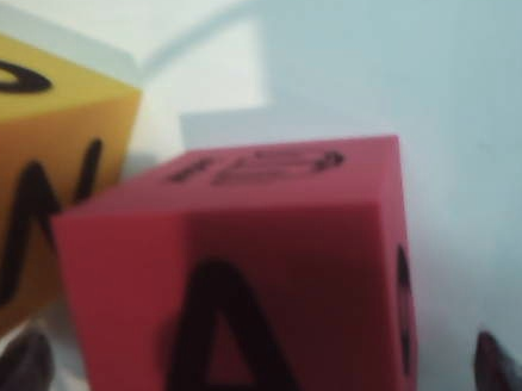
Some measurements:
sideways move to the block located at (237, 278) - left by 0.002 m
